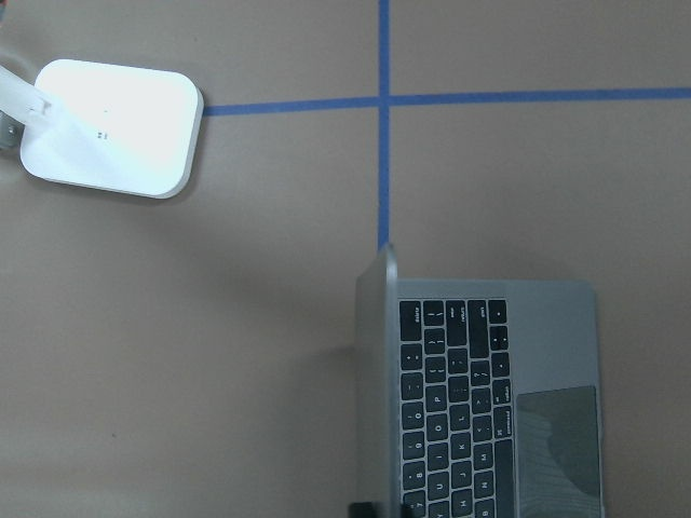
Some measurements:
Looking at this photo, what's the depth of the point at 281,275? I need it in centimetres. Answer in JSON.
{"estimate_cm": 45.6}

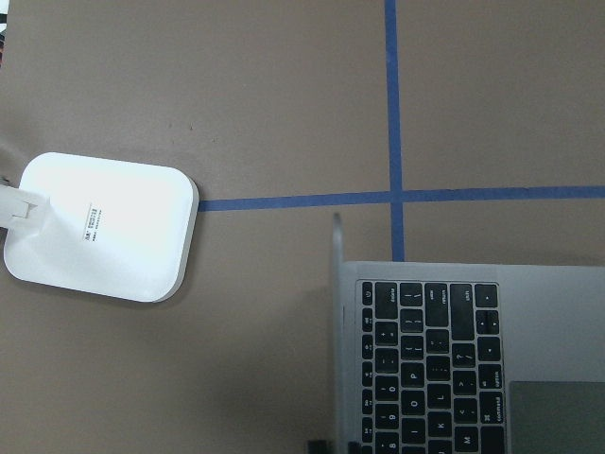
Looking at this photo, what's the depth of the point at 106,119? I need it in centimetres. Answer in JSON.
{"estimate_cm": 42.2}

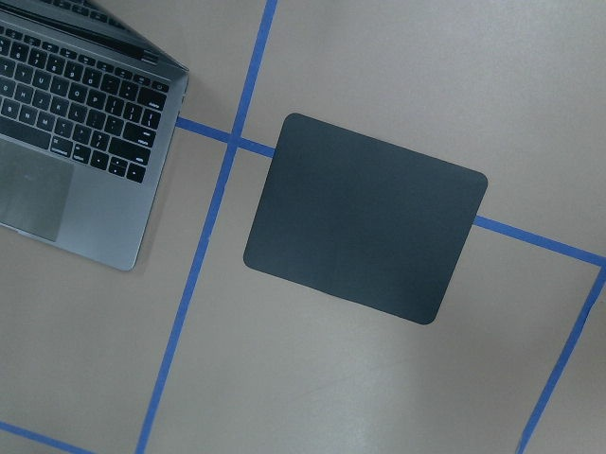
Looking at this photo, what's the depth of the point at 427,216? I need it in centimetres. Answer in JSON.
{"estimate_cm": 43.5}

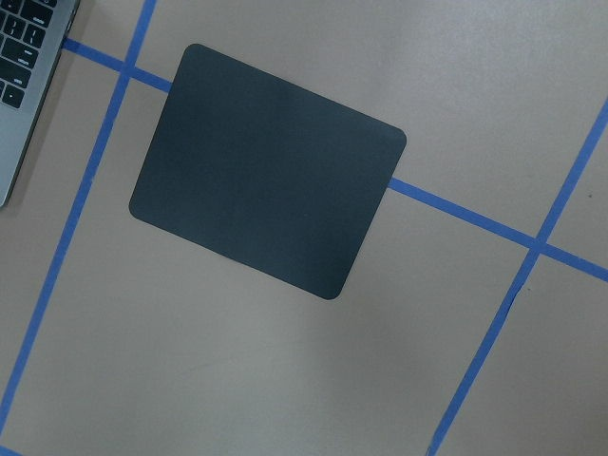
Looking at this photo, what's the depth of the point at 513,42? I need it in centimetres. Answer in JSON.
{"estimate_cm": 36.4}

